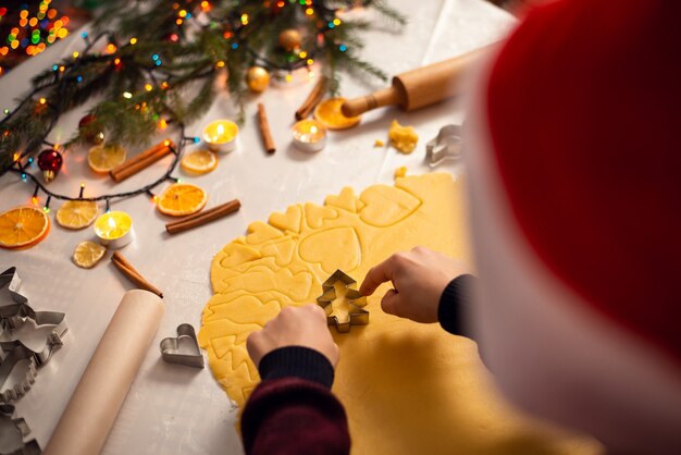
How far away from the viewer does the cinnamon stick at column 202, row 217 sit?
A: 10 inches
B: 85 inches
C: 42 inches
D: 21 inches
C
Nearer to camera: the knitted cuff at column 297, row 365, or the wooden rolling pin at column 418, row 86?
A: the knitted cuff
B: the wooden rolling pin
A
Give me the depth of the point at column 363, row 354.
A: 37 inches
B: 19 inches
A
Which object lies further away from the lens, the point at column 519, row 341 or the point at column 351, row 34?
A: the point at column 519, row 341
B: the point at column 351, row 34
B
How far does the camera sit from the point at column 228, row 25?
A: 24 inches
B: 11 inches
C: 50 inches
C
